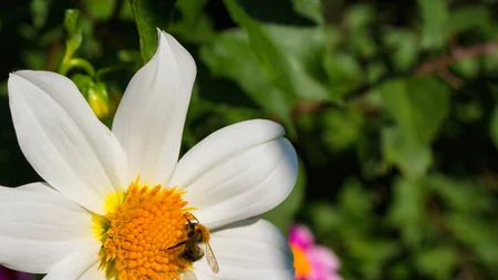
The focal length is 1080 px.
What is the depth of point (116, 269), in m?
0.240
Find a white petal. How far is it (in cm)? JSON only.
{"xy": [22, 225], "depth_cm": 21.6}
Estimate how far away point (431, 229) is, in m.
0.415
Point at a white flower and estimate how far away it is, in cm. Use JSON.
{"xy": [133, 237], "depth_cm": 23.9}
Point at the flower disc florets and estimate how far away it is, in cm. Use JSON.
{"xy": [144, 239], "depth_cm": 24.1}
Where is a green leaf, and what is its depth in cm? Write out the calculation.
Location: (413, 121)
Edge pixels: (406, 173), (420, 77)
Apparent span = √((420 - 406)² + (173 - 77)²) = 97 px
Physical span ≈ 2.8 cm
Depth = focal length × physical span / apparent span = 1080 × 2.8 / 97 = 31.2 cm
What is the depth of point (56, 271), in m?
0.222
